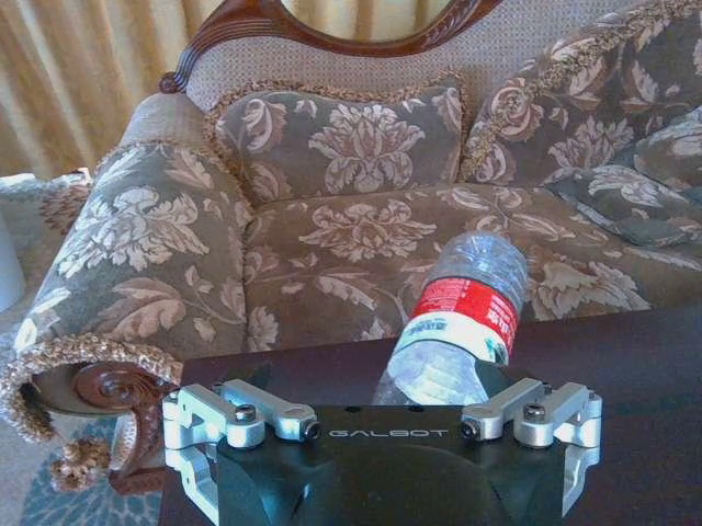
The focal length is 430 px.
the spot at (x=388, y=285) camera depth = 0.881 m.
the spot at (x=331, y=242) camera depth = 0.993 m.
the spot at (x=450, y=80) camera depth = 1.208 m.
the spot at (x=425, y=226) camera depth = 1.068 m.
the spot at (x=183, y=38) camera depth = 1.622 m.
the spot at (x=98, y=486) camera depth = 0.992 m.
camera range to the spot at (x=147, y=304) = 0.616 m.
